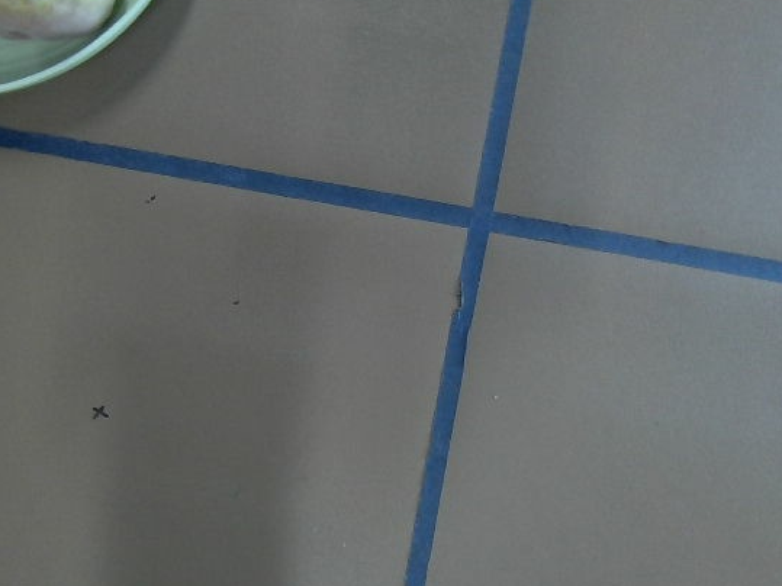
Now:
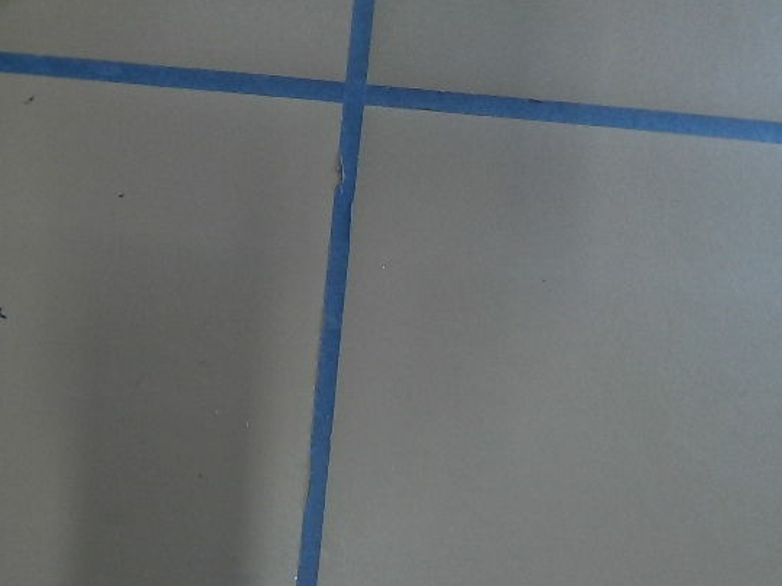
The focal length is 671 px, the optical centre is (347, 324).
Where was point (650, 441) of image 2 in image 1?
out of view
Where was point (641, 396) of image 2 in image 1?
[745, 548]
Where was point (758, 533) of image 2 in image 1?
out of view
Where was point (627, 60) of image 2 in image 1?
[758, 208]
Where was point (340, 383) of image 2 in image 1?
[441, 510]
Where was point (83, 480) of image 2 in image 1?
out of view
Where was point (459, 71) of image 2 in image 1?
[588, 206]
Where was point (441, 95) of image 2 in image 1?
[568, 228]
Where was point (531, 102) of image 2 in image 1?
[658, 243]
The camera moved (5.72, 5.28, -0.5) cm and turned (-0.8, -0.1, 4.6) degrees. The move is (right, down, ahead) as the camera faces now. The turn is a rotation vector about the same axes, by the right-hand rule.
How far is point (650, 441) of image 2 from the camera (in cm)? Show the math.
Match in image 1: out of view, so can't triangulate
Depth by eye ≈ 33.3 cm
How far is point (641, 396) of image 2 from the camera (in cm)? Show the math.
Match in image 1: (745, 548)
Lens distortion: small
Corrected for the turn = (745, 548) rotated by (0.8, 0.1, -4.6) degrees = (761, 505)
Shift in x = 761 - 641 = 120 px
Pixels from centre = 761 - 347 = 414 px
Depth = (focal length * move right - pixels from centre * move ahead) / shift = (671 * 5.72 - 414 * (-0.5)) / 120 = (3838.12 - (-207)) / 120 = 4045.12 / 120 = 33.7 cm
